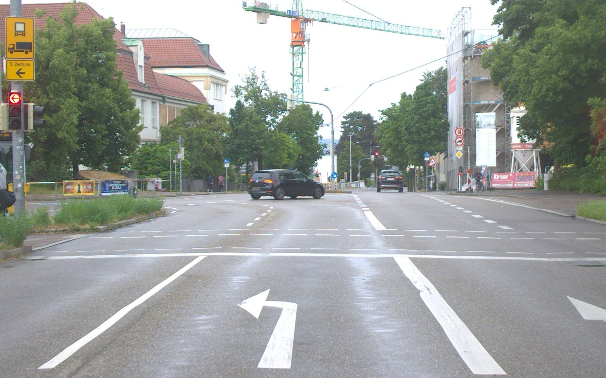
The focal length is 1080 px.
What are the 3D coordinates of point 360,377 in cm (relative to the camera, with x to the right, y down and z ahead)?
(43, 139, 787)

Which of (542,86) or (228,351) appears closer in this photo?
(228,351)

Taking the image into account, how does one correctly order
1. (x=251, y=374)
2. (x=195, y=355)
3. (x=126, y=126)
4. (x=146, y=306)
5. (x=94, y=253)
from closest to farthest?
(x=251, y=374) → (x=195, y=355) → (x=146, y=306) → (x=94, y=253) → (x=126, y=126)

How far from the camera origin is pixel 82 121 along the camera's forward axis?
66.4 metres

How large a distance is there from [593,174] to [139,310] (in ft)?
165

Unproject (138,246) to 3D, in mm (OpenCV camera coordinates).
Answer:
(-3071, 1149, 20454)

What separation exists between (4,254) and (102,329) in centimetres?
825

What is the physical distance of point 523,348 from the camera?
9186 mm

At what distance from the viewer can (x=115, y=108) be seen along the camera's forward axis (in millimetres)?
74655

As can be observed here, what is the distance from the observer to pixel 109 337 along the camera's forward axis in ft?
31.2

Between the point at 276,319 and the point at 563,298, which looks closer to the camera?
the point at 276,319

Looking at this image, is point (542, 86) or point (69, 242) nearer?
point (69, 242)

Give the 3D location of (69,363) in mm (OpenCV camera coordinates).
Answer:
(-1773, 1356, 8287)

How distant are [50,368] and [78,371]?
270mm

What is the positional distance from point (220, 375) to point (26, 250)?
11.1 meters

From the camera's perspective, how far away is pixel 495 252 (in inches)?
757

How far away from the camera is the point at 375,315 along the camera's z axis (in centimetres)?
1117

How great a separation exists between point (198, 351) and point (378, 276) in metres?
6.36

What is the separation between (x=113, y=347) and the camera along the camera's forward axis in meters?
8.92

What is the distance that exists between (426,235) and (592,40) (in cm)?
3206

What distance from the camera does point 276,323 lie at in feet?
34.2

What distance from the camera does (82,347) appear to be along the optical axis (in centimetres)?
895

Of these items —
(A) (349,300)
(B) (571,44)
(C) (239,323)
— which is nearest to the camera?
(C) (239,323)
